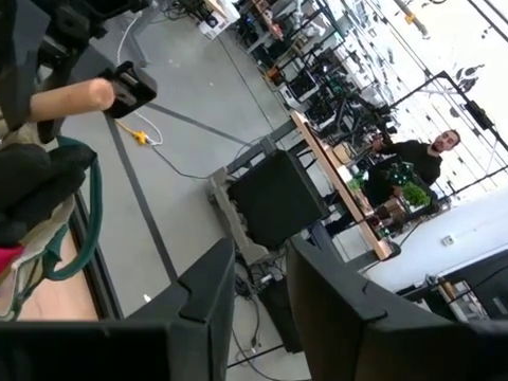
### If a crop mistakenly cut the wooden tool handle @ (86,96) out of the photo, which half was kept, right or left?
right

### In normalised coordinates running from -1 at the left edge to +1 at the right edge, is the wooden tool handle's horizontal coordinate negative or positive?
negative

